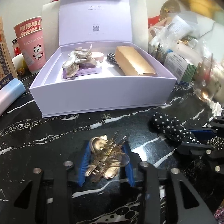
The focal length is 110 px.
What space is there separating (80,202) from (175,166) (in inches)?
5.10

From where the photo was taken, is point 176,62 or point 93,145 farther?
point 176,62

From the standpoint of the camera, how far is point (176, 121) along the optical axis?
0.125 m

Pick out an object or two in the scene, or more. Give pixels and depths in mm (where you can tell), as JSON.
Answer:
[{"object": "black marble table", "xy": [37, 138], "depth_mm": 124}, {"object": "pastel blue-and-pink case", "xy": [5, 100]}, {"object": "pink round tin", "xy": [98, 56], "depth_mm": 259}, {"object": "flat purple packet", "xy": [86, 72], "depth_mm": 224}, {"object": "open lilac box", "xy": [105, 96], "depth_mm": 146}, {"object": "long gold carton", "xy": [133, 62], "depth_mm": 191}]

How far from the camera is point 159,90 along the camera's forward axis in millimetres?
155

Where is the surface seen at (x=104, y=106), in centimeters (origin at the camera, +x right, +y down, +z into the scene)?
(-1.1, -0.9, 15.9)

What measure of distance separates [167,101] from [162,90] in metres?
0.048

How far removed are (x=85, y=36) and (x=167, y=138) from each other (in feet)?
1.065

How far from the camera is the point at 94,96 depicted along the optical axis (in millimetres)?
141

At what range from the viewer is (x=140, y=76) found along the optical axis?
13.2 cm

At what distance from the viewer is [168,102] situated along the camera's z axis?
7.60 inches

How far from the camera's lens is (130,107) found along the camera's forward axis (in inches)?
6.83

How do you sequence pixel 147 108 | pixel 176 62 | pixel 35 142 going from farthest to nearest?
pixel 176 62, pixel 147 108, pixel 35 142

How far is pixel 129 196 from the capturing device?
0.088 metres

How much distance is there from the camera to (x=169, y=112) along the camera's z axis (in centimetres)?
17.6

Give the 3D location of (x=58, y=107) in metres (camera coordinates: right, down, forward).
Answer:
(-0.078, -0.007, 0.142)

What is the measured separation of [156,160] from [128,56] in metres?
0.197

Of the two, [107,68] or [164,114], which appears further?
[107,68]
